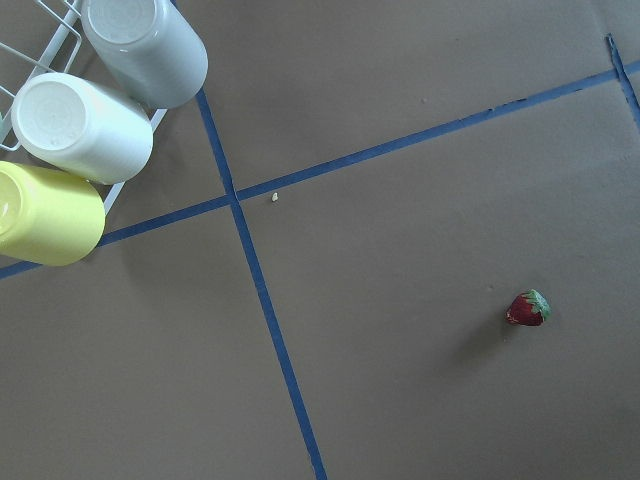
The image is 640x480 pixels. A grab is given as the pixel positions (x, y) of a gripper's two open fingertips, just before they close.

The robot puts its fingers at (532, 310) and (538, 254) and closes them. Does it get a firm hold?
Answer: No

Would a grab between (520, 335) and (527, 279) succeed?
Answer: Yes

